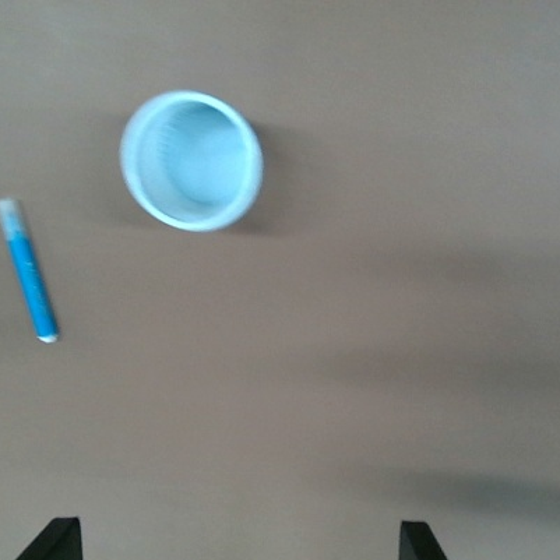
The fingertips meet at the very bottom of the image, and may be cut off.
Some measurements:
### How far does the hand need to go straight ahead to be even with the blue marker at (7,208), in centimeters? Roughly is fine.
Still 33 centimeters.

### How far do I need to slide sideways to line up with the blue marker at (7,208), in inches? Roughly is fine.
It comes to 9 inches left.

